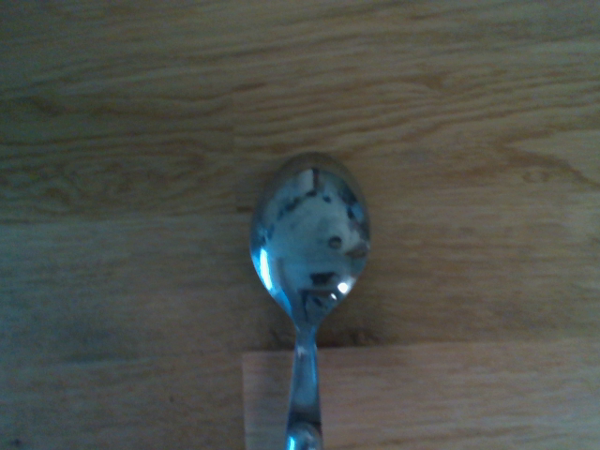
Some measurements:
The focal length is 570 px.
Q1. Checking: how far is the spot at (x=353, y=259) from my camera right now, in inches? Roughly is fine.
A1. I'd say 7 inches.

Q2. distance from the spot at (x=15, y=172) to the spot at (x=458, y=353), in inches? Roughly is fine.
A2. About 7 inches.

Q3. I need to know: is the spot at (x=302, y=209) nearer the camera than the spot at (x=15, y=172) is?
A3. Yep

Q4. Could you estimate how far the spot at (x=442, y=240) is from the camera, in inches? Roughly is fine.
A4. About 8 inches.

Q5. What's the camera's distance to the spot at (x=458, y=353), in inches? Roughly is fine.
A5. Around 8 inches.

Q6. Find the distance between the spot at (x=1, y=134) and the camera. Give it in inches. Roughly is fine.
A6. Roughly 9 inches.

